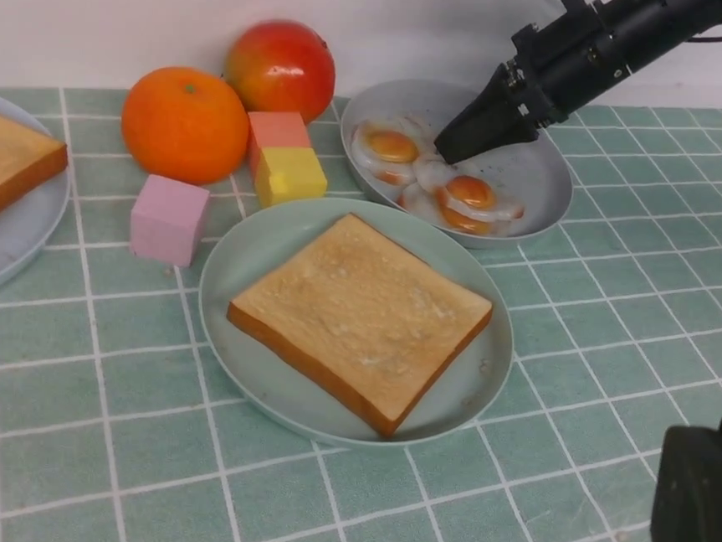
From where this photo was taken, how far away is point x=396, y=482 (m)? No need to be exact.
0.42
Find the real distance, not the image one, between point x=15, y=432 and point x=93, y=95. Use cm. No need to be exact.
29
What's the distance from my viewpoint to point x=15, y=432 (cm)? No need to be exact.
39
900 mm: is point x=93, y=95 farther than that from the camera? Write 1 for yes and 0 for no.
0
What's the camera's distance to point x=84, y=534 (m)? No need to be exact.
0.37
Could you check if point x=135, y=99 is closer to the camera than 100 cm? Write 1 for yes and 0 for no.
1
